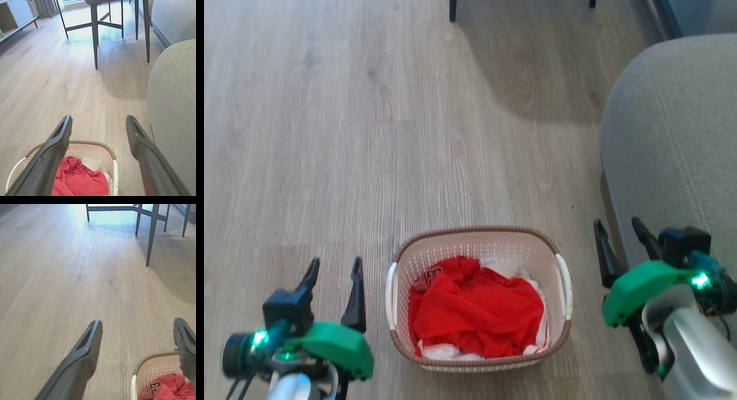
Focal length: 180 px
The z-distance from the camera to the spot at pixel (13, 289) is 98.4 cm.
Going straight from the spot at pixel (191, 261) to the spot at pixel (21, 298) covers 98.9 cm.
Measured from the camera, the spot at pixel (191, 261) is 107.0 cm away.
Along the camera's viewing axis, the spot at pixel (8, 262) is 118.5 cm out.
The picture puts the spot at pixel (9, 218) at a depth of 178.5 cm.
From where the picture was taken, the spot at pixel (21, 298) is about 92.5 cm away.
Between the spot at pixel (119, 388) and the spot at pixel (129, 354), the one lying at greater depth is the spot at pixel (129, 354).
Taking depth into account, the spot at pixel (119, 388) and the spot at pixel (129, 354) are 12.1 cm apart.
